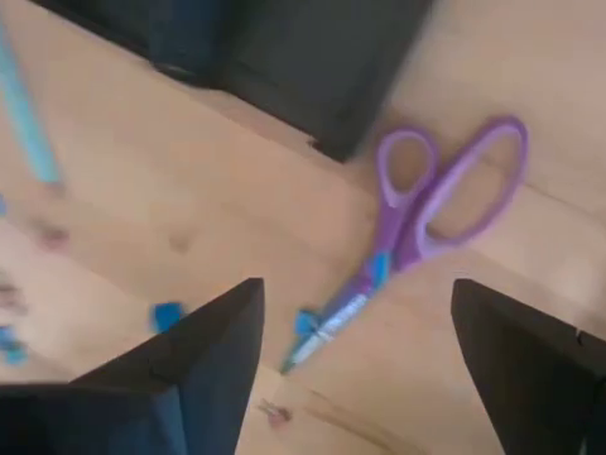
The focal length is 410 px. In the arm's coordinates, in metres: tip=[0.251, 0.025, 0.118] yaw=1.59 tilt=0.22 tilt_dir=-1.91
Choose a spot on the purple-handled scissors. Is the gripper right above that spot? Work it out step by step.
Purple-handled scissors: at (404, 247)
Going straight down, the gripper lands at: (393, 201)
Gap right in the picture ≈ 0.008 m
Gap up in the picture ≈ -0.025 m
Picture right, in the arm's axes = (cos(yaw), sin(yaw)) = (cos(1.59), sin(1.59)) = (-0.019, 1.000)
Picture up, in the arm's axes = (-sin(yaw), cos(yaw)) = (-1.000, -0.019)
Move = gap right × picture right + gap up × picture up = 0.008 × (-0.019, 1.000) + (-0.025) × (-1.000, -0.019) = (0.025, 0.008) m
New position = tip + move = (0.251, 0.025) + (0.025, 0.008) = (0.276, 0.033) m
Length of the move = √(0.025² + 0.008²) = 0.026 m
Lined up (within 0.02 m)? 0.026 ≥ 0.02, so no
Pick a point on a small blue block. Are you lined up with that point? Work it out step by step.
Small blue block: at (169, 311)
Going straight down, the gripper lands at: (393, 201)
Gap right in the picture ≈ -0.144 m
Gap up in the picture ≈ -0.080 m
Picture right, in the arm's axes = (cos(yaw), sin(yaw)) = (cos(1.59), sin(1.59)) = (-0.019, 1.000)
Picture up, in the arm's axes = (-sin(yaw), cos(yaw)) = (-1.000, -0.019)
Move = gap right × picture right + gap up × picture up = -0.144 × (-0.019, 1.000) + (-0.080) × (-1.000, -0.019) = (0.083, -0.142) m
New position = tip + move = (0.251, 0.025) + (0.083, -0.142) = (0.334, -0.117) m
Length of the move = √(0.083² + (-0.142)²) = 0.164 m
Lined up (within 0.02 m)? 0.164 ≥ 0.02, so no
